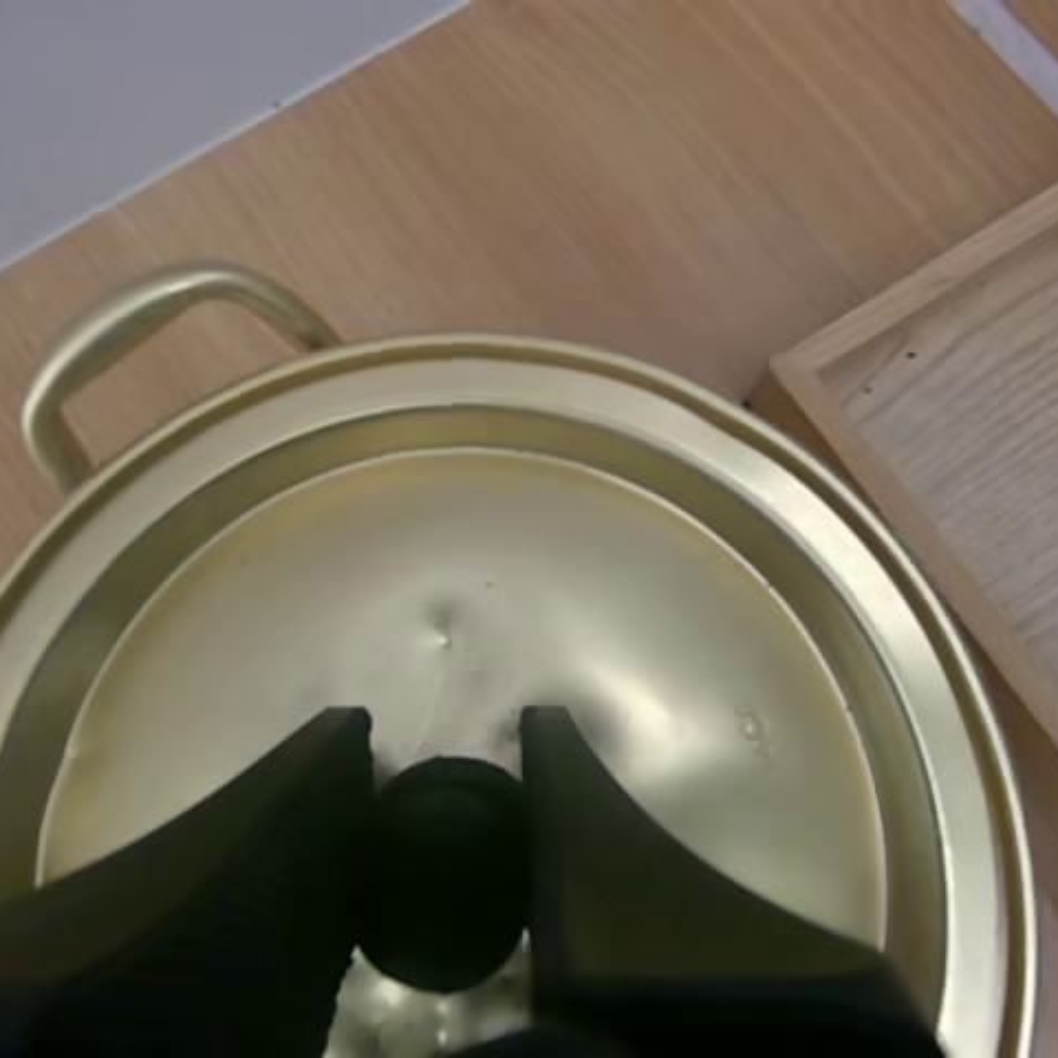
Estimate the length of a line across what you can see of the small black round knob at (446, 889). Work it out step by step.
Real size ≈ 2.9 cm
Endpoints: (434, 990), (463, 756)
Size in pixels = √((463 − 434)² + (990 − 756)²) = 236 px
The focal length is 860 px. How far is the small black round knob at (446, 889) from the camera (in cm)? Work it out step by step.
Depth = focal length × real size ÷ size in pixels = 860 × 2.9 ÷ 236 = 10.6 cm
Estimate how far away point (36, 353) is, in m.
0.23
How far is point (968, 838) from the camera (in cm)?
12.9
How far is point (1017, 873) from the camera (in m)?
0.13
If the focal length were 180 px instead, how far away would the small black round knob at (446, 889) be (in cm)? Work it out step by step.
Depth = focal length × real size ÷ size in pixels = 180 × 2.9 ÷ 236 = 2.2 cm
